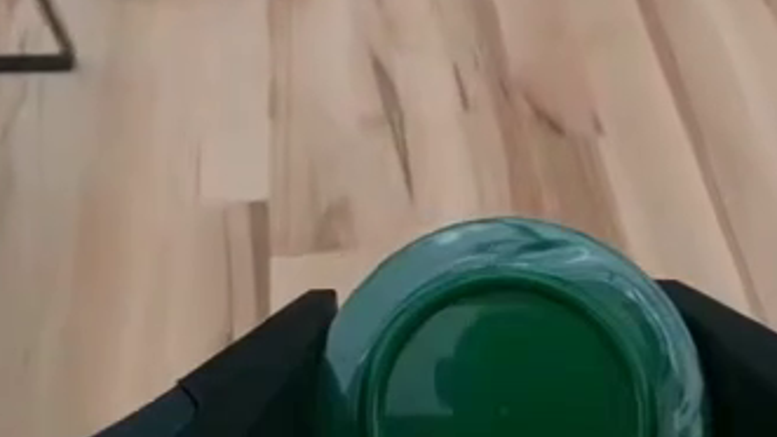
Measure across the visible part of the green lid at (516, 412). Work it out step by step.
Real span ≈ 4.2 cm
Edge pixels: (315, 412), (707, 412)
Span in the image = 707 - 315 = 392 px
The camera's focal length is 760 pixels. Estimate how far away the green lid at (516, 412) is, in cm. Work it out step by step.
Distance from the camera = focal length × real span / span in the image = 760 × 4.2 / 392 = 8.1 cm
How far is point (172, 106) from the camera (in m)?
0.403
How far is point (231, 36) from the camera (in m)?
0.434
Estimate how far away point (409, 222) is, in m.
0.373
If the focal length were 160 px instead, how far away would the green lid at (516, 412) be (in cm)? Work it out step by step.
Distance from the camera = focal length × real span / span in the image = 160 × 4.2 / 392 = 1.7 cm
